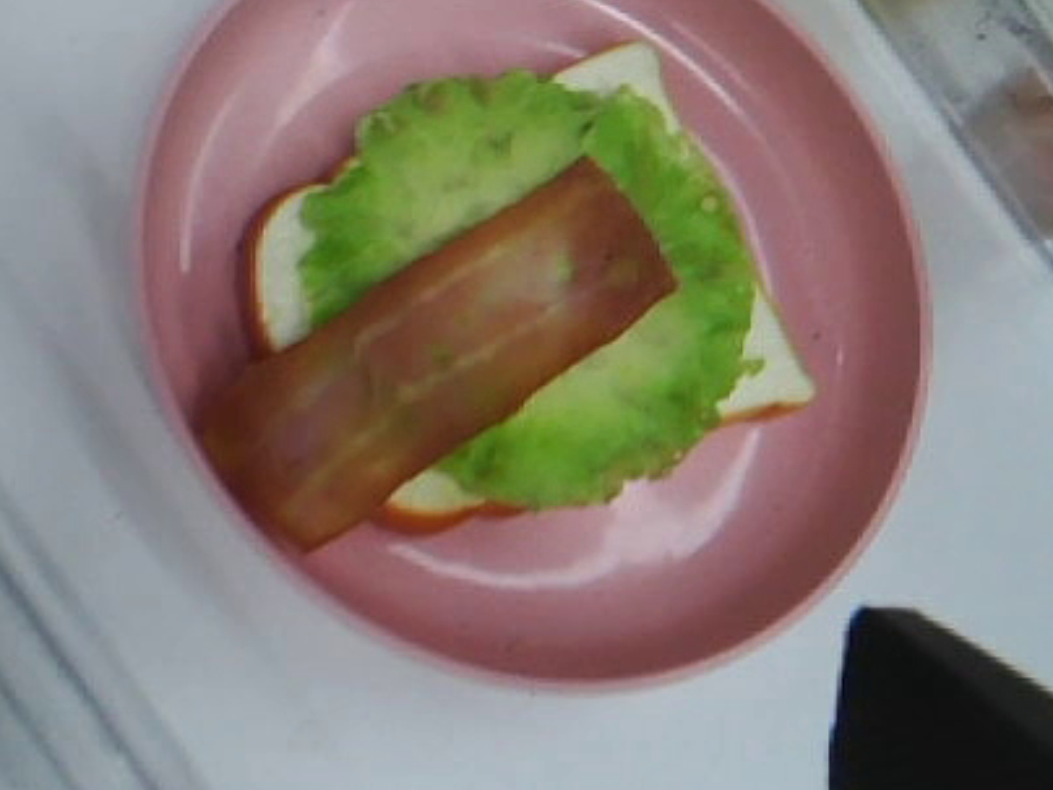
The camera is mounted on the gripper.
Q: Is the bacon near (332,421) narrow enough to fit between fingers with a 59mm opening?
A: Yes
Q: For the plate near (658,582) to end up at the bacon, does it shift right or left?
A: left
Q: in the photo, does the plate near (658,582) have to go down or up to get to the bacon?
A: up
